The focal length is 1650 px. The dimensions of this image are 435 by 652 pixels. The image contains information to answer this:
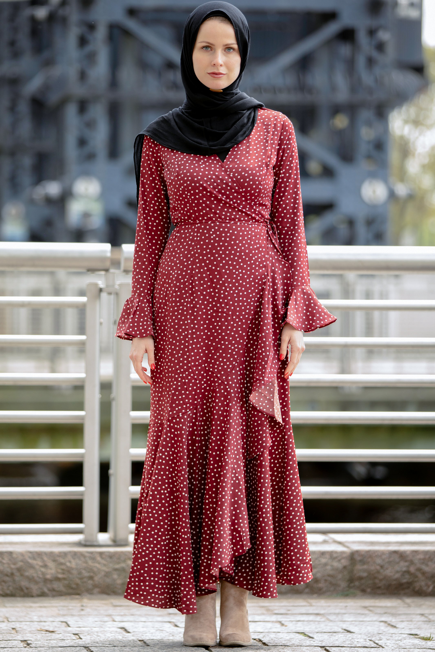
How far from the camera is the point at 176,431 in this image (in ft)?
16.0

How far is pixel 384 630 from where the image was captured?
531 centimetres

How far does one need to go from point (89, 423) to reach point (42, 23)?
3918 centimetres

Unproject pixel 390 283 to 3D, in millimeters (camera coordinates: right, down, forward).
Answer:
(1808, -439, 17229)

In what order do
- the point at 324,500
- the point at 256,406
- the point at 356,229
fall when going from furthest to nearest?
1. the point at 356,229
2. the point at 324,500
3. the point at 256,406

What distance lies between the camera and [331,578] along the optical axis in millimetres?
6348

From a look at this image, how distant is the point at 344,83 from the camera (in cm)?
3933

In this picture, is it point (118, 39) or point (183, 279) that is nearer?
point (183, 279)

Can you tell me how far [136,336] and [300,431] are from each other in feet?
40.0

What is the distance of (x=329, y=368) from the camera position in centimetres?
1671

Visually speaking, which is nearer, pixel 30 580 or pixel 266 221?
pixel 266 221

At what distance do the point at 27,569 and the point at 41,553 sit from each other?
0.08 metres

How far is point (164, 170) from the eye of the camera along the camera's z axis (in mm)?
5033

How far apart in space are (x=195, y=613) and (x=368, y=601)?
1.46 m

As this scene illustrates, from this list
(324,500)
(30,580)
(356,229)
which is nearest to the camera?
(30,580)

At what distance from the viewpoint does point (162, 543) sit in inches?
192

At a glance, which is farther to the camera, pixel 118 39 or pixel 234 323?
pixel 118 39

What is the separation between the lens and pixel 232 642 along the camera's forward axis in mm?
4889

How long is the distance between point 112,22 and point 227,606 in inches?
1367

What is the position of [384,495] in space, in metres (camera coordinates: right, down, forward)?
(0.69, 0.71, 6.86)

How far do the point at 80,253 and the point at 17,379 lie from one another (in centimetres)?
58

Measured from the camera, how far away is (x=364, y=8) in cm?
3845

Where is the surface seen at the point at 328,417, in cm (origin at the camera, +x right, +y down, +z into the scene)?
(46, 38, 686)
